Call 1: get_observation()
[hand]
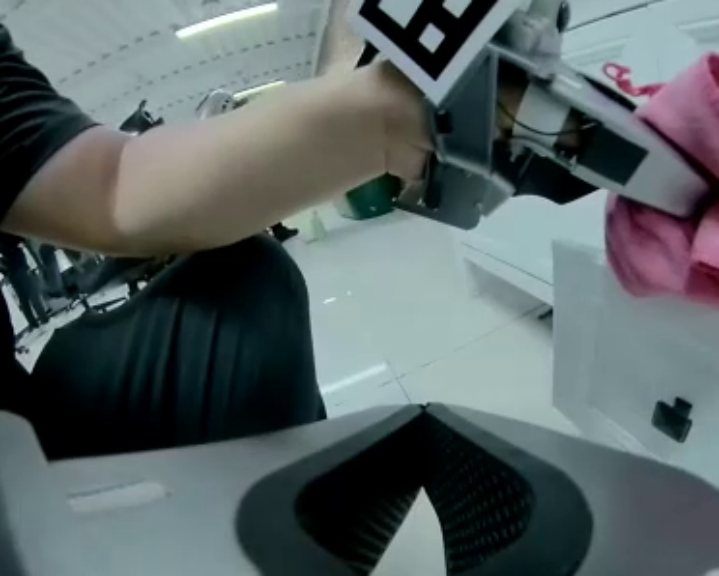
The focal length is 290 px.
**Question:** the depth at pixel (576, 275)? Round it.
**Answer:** 19 cm

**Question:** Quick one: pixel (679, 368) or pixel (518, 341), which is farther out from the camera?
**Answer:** Pixel (518, 341)

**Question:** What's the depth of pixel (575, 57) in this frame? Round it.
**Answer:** 26 cm

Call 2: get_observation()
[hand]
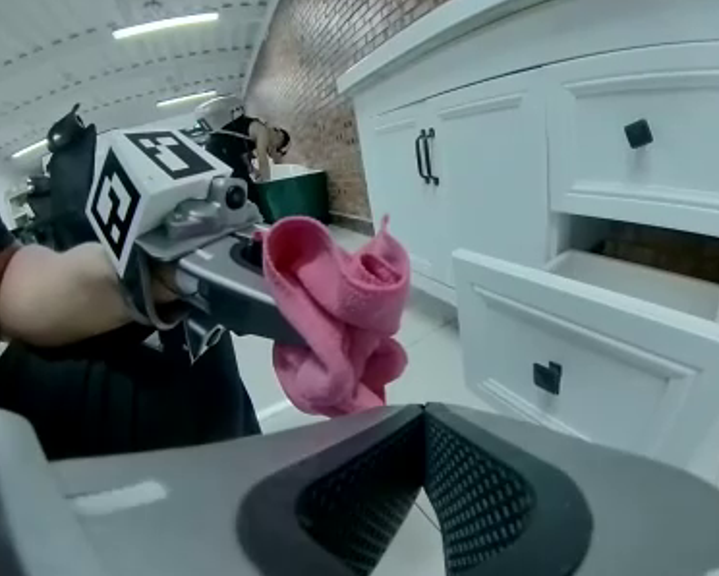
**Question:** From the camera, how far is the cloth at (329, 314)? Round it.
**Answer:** 15 cm

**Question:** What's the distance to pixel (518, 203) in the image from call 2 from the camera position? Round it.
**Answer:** 43 cm

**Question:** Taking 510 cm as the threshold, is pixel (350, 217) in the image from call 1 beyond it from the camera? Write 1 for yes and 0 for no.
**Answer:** 0

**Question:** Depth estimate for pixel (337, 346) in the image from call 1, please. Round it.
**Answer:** 97 cm

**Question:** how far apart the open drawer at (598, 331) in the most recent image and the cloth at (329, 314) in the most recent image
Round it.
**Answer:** 21 cm

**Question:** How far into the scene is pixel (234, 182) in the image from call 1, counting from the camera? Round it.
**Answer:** 16 cm

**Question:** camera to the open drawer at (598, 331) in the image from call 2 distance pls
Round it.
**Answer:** 18 cm

